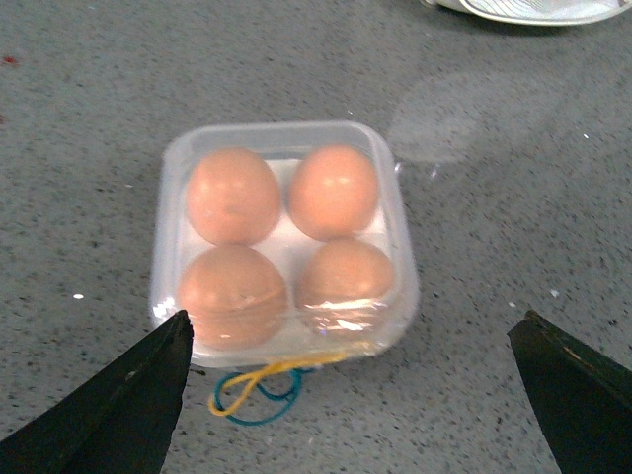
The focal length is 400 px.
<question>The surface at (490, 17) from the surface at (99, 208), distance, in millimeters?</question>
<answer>Just about 289 millimeters.</answer>
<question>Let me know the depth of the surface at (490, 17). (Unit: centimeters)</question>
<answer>28.0 centimeters, roughly.</answer>
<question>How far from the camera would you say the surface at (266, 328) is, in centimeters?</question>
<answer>Depth: 14.2 centimeters.</answer>
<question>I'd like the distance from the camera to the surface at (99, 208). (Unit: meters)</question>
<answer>Approximately 0.210 meters.</answer>
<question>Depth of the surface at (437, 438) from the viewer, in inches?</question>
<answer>Estimated at 6.9 inches.</answer>
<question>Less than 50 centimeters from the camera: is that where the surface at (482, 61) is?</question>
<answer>yes</answer>
